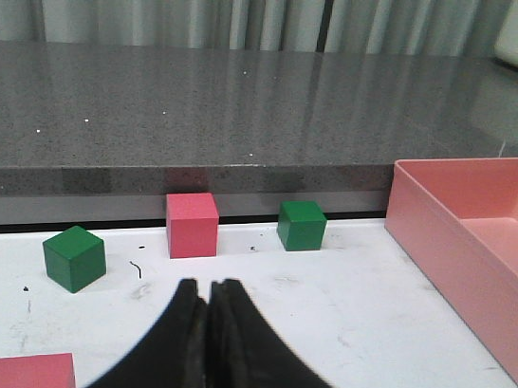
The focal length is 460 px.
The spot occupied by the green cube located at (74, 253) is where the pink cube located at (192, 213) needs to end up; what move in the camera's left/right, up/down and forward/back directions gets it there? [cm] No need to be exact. left 13; down 4; back 6
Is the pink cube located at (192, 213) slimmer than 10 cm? yes
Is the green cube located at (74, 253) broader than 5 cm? yes
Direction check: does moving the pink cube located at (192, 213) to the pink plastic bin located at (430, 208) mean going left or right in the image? right
